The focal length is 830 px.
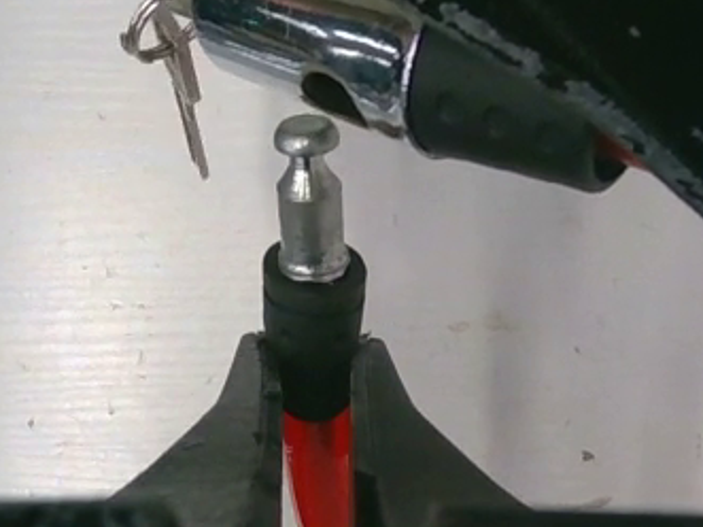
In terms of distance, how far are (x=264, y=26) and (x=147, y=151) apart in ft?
0.62

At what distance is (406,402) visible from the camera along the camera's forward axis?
110mm

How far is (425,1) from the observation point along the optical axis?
7.1 cm

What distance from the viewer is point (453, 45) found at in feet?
0.32

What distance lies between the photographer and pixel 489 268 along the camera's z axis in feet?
0.93

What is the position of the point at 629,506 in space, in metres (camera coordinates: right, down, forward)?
(0.092, 0.081, 0.277)

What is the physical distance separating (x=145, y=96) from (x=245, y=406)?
8.18 inches

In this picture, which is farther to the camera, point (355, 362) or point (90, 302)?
point (90, 302)

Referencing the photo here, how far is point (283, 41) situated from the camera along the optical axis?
0.11 metres

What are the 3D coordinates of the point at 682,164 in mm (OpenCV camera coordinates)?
(30, -9, 75)

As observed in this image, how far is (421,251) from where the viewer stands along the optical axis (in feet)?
0.93

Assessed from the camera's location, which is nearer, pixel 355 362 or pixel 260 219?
pixel 355 362

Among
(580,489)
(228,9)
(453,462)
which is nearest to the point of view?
(453,462)

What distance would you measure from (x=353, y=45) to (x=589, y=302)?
198mm

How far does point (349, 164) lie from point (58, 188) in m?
0.10

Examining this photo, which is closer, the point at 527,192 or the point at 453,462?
the point at 453,462

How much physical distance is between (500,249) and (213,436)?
199 mm

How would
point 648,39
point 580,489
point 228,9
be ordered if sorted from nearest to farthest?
point 648,39
point 228,9
point 580,489

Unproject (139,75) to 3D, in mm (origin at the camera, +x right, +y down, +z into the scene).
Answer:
(-75, -67, 291)

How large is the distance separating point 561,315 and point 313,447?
16.9 cm

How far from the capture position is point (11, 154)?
0.29 m

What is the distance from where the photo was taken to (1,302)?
0.29 meters

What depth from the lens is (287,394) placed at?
11.2cm
